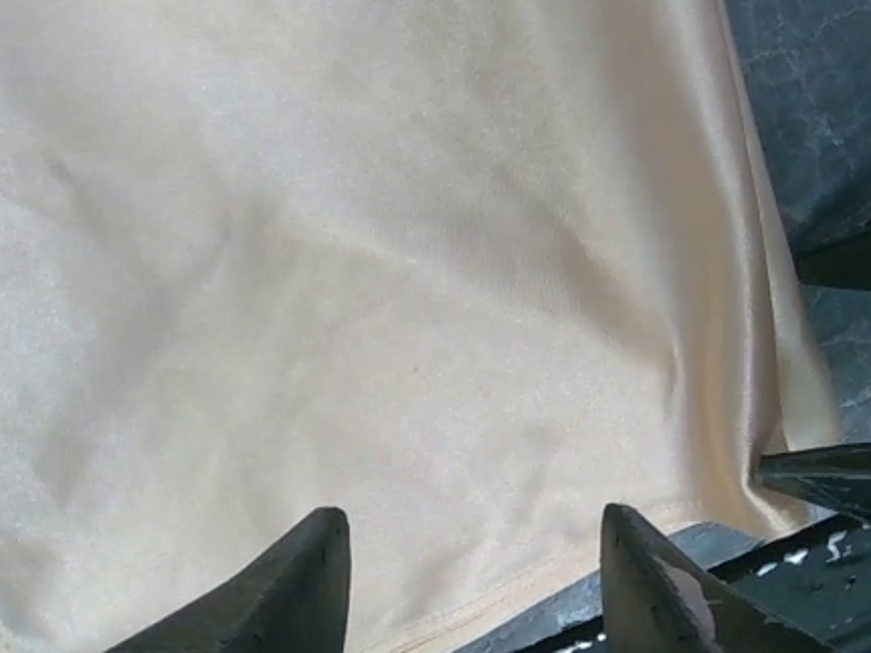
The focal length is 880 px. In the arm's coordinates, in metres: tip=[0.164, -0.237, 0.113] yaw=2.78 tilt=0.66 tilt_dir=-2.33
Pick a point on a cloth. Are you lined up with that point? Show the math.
Cloth: at (199, 233)
Going straight down, the gripper lands at: (367, 385)
Gap right in the image ~ -0.041 m
Gap up in the image ~ 0.044 m
Image right, in the arm's axes = (cos(yaw), sin(yaw)) = (cos(2.78), sin(2.78)) = (-0.935, 0.354)
Image up, in the arm's axes = (-sin(yaw), cos(yaw)) = (-0.354, -0.935)
Move = gap right * image right + gap up * image up = -0.041 * (-0.935, 0.354) + 0.044 * (-0.354, -0.935) = (0.023, -0.056) m
Target = tip + move = (0.164, -0.237) + (0.023, -0.056) = (0.187, -0.293) m
Distance to move = sqrt(0.023**2 + (-0.056)**2) = 0.061 m
Lined up (within 0.02 m)? 0.061 >= 0.02, so no
